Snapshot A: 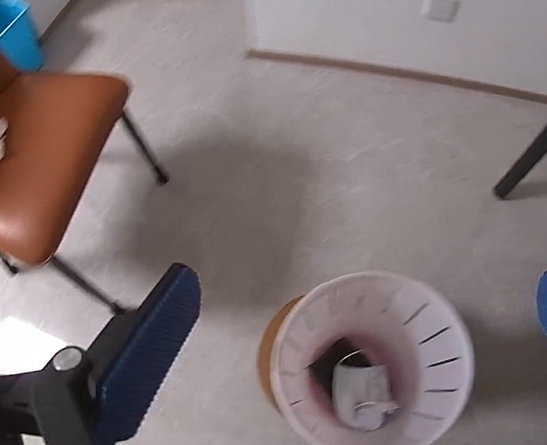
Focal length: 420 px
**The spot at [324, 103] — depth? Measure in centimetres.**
Roughly 134.9 centimetres.

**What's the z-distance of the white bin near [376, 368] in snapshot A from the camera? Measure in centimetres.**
Depth: 69.6 centimetres.

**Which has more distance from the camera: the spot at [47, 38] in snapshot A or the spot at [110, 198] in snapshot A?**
The spot at [47, 38] in snapshot A is farther.

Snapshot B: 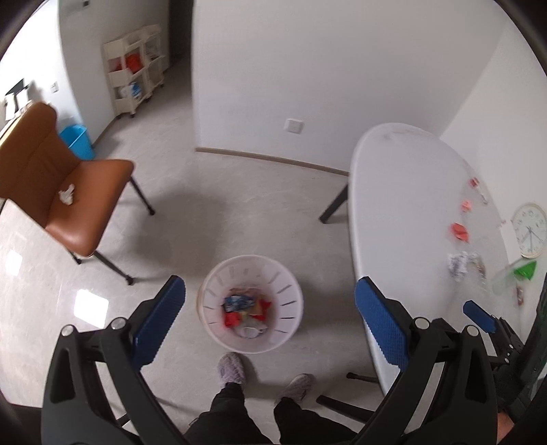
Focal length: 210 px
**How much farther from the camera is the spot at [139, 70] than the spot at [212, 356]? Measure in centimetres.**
Roughly 45.6 centimetres farther from the camera.

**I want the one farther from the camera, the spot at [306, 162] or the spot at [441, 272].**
The spot at [306, 162] is the farther one.

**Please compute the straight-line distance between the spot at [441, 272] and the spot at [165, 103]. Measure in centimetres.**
Close to 236.1 centimetres.

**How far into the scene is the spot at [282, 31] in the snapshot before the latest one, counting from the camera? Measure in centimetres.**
It's 132.9 centimetres away.

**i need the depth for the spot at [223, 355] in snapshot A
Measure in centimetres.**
About 102.9 centimetres from the camera.

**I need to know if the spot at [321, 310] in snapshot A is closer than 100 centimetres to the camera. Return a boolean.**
true

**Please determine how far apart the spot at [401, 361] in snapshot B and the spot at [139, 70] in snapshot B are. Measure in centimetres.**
It comes to 227.6 centimetres.

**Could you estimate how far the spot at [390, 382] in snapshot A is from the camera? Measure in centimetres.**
Roughly 68.5 centimetres from the viewpoint.

